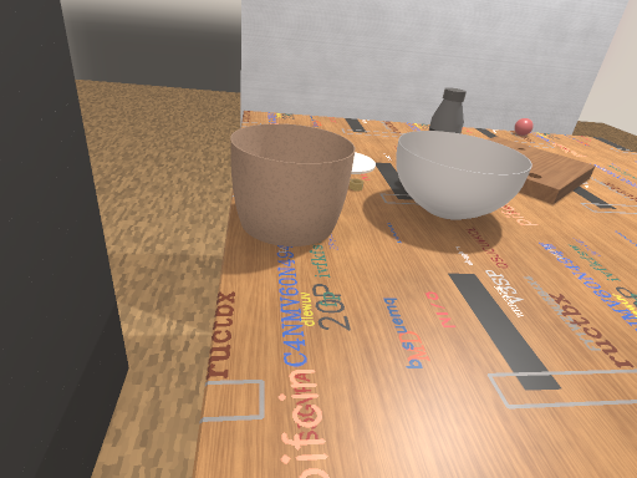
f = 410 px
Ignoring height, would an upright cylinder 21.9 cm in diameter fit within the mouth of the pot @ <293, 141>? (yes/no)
No
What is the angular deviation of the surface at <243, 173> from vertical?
~2°
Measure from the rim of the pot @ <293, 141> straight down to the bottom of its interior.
~9.3 cm
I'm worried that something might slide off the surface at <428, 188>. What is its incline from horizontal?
~72°
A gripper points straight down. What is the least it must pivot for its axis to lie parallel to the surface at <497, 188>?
~6°
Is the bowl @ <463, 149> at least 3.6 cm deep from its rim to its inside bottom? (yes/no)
Yes
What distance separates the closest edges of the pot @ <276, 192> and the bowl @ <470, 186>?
~7.8 cm
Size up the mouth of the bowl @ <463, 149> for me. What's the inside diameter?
~15.9 cm
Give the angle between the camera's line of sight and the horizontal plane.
~30°
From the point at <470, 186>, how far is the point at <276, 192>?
~21.7 cm
